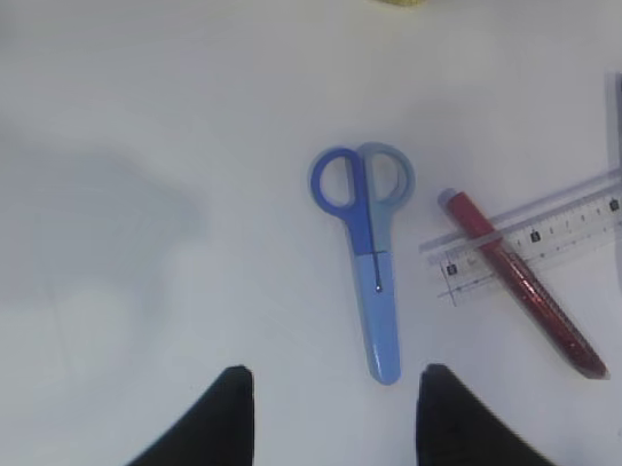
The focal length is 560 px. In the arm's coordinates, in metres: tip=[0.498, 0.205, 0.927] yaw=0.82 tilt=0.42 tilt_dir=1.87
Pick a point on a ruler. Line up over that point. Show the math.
Ruler: at (567, 229)
Going straight down, the gripper lands at: (261, 317)
Error right in the image ≈ 0.161 m
Error up in the image ≈ 0.045 m
Image right, in the arm's axes = (cos(yaw), sin(yaw)) = (cos(0.82), sin(0.82)) = (0.682, 0.731)
Image up, in the arm's axes = (-sin(yaw), cos(yaw)) = (-0.731, 0.682)
Move = error right × image right + error up × image up = 0.161 × (0.682, 0.731) + 0.045 × (-0.731, 0.682) = (0.077, 0.148) m
New position = tip + move = (0.498, 0.205) + (0.077, 0.148) = (0.575, 0.353) m
Length of the move = √(0.077² + 0.148²) = 0.167 m
Already lined up (within 0.02 m)? 0.167 ≥ 0.02, so no
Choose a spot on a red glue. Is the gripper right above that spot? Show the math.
Red glue: at (521, 287)
Going straight down, the gripper lands at: (261, 317)
Error right in the image ≈ 0.135 m
Error up in the image ≈ 0.015 m
Image right, in the arm's axes = (cos(yaw), sin(yaw)) = (cos(0.82), sin(0.82)) = (0.682, 0.731)
Image up, in the arm's axes = (-sin(yaw), cos(yaw)) = (-0.731, 0.682)
Move = error right × image right + error up × image up = 0.135 × (0.682, 0.731) + 0.015 × (-0.731, 0.682) = (0.081, 0.109) m
New position = tip + move = (0.498, 0.205) + (0.081, 0.109) = (0.579, 0.314) m
Length of the move = √(0.081² + 0.109²) = 0.136 m
Lined up (within 0.02 m)? 0.136 ≥ 0.02, so no
